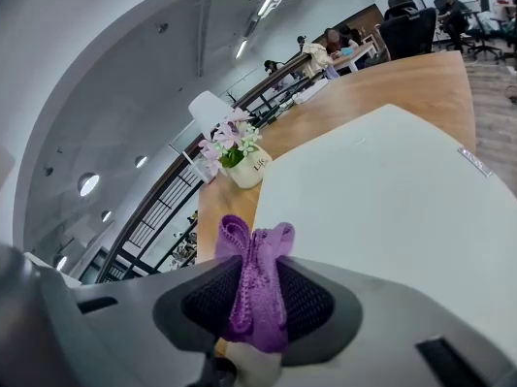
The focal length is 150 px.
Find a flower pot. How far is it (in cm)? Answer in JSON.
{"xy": [247, 174], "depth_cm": 38.9}
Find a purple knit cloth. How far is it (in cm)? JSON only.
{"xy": [258, 318], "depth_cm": 8.4}
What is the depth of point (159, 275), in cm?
6.7
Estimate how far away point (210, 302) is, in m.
0.07
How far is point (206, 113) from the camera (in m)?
0.66
